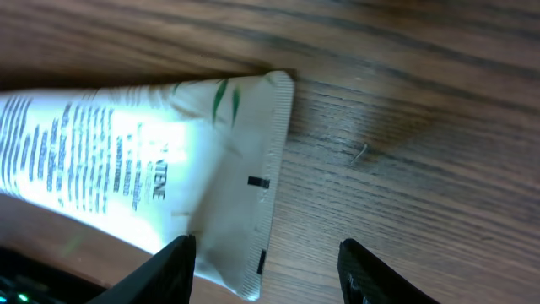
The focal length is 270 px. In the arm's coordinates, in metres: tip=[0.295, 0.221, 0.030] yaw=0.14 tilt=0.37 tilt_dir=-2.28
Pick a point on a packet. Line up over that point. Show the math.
Packet: at (147, 160)
Spot straight below the gripper: (266, 251)
Error right in the image ≈ -0.047 m
Error up in the image ≈ 0.023 m
Image right, in the arm's axes = (cos(yaw), sin(yaw)) = (cos(0.14), sin(0.14)) = (0.990, 0.140)
Image up, in the arm's axes = (-sin(yaw), cos(yaw)) = (-0.140, 0.990)
Move = error right * image right + error up * image up = -0.047 * (0.990, 0.140) + 0.023 * (-0.140, 0.990) = (-0.050, 0.016) m
Goal = tip + move = (0.295, 0.221) + (-0.050, 0.016) = (0.245, 0.237) m
Length of the move = sqrt((-0.050)^2 + 0.016^2) = 0.052 m
Lined up to begin with (within 0.02 m)? 0.052 >= 0.02, so no
